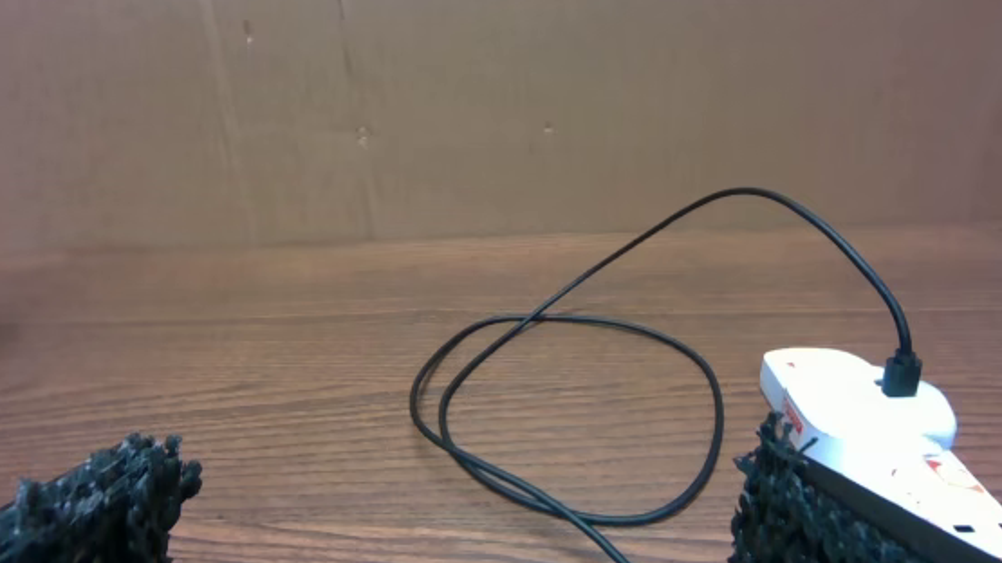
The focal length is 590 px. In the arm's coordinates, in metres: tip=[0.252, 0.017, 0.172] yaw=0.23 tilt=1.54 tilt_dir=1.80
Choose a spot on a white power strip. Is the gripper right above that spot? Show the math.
White power strip: at (881, 435)
Where the gripper would land: below the picture
Offset right in the picture ≈ 0.183 m
Offset up in the picture ≈ 0.136 m
Picture right, in the arm's axes = (cos(yaw), sin(yaw)) = (cos(0.23), sin(0.23)) = (0.974, 0.228)
Picture up, in the arm's axes = (-sin(yaw), cos(yaw)) = (-0.228, 0.974)
Move = offset right × picture right + offset up × picture up = 0.183 × (0.974, 0.228) + 0.136 × (-0.228, 0.974) = (0.147, 0.174) m
Goal = tip + move = (0.252, 0.017) + (0.147, 0.174) = (0.399, 0.191) m
Length of the move = √(0.147² + 0.174²) = 0.228 m
Lined up (within 0.02 m)? 0.228 ≥ 0.02, so no
